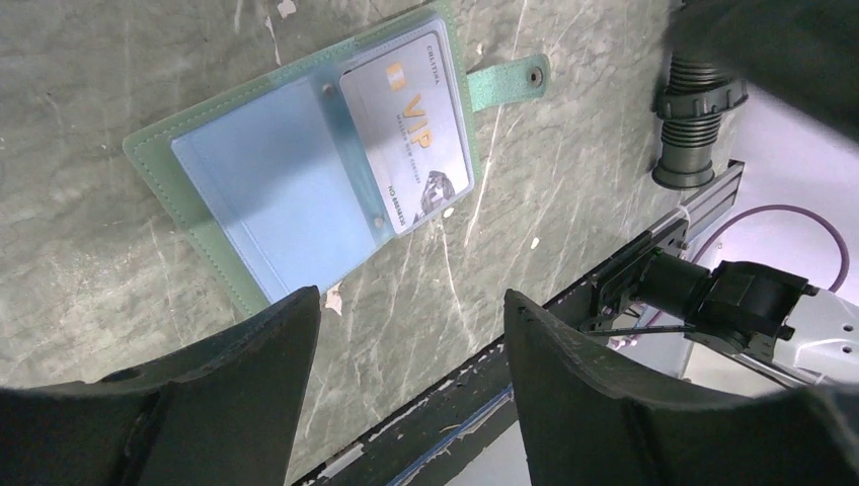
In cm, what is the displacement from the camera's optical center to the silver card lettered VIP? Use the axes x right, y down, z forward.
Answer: [-1.5, -7.2, 20.1]
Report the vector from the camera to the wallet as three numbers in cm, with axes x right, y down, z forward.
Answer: [-5.5, -3.3, 18.8]
